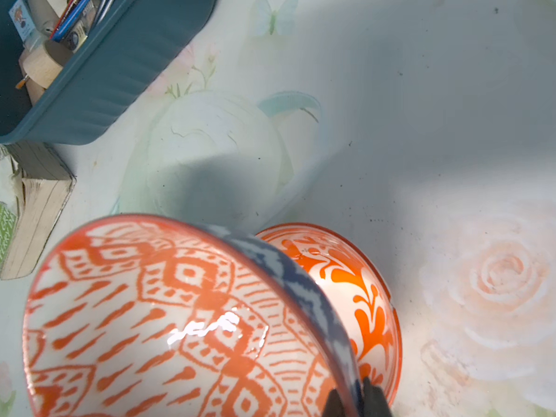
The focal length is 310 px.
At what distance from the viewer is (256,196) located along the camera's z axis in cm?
26.1

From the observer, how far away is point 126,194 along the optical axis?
34.8 centimetres

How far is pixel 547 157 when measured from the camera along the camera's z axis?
0.151 metres

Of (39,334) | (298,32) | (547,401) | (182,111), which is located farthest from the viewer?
(182,111)

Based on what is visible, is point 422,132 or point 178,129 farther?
point 178,129

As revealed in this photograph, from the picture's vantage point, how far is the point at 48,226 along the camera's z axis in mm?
403

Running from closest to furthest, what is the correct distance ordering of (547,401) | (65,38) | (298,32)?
(547,401), (298,32), (65,38)

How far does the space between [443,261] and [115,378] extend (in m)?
0.173

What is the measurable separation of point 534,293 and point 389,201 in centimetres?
10.0

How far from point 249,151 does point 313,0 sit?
11.7cm

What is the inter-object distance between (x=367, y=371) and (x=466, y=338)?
75 millimetres

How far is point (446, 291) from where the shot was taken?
17.9 cm

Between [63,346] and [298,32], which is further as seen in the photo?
[298,32]

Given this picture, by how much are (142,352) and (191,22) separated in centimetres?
24.1

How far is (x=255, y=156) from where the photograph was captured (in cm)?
26.3

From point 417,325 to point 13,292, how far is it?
47.9 centimetres

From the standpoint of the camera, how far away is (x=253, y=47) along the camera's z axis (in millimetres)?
269

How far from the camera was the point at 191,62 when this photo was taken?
1.000 ft

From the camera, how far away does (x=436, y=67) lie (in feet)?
0.617

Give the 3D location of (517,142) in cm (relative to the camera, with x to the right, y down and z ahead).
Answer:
(14.0, -3.6, 16.0)

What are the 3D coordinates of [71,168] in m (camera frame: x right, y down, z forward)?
(-0.212, -0.038, 0.395)

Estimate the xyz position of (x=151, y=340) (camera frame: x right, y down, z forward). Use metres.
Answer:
(-0.048, 0.049, 0.136)

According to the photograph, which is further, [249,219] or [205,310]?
[249,219]
